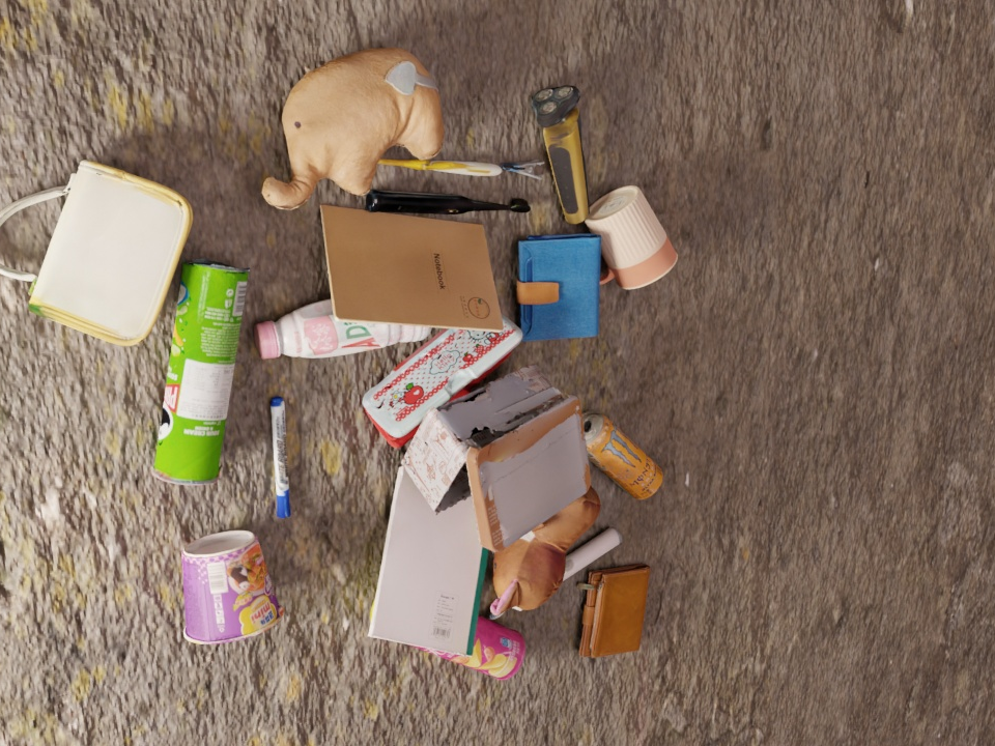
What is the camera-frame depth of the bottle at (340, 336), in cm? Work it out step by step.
Edges: (258, 348), (429, 327)
True size across the view ≈ 19.6 cm
Size in the image = √((429 − 258)² + (348 − 327)²) = 172 px
Focal length ≈ 950 px
Distance from the camera = focal length × true size / size in the image = 950 × 19.6 / 172 = 108.3 cm
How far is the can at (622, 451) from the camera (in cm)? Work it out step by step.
Edges: (583, 415), (659, 488)
True size across the view ≈ 14.4 cm
Size in the image = √((659 − 583)² + (488 − 415)²) = 105 px
Distance from the camera = focal length × true size / size in the image = 950 × 14.4 / 105 = 130.3 cm
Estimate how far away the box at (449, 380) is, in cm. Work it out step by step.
Edges: (375, 428), (509, 319)
True size across the view ≈ 20.5 cm
Size in the image = √((509 − 375)² + (428 − 319)²) = 173 px
Distance from the camera = focal length × true size / size in the image = 950 × 20.5 / 173 = 112.6 cm
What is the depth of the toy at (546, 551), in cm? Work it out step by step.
Edges: (594, 490), (490, 616)
True size across the view ≈ 21.2 cm
Size in the image = √((594 − 490)² + (616 − 490)²) = 163 px
Distance from the camera = focal length × true size / size in the image = 950 × 21.2 / 163 = 123.6 cm
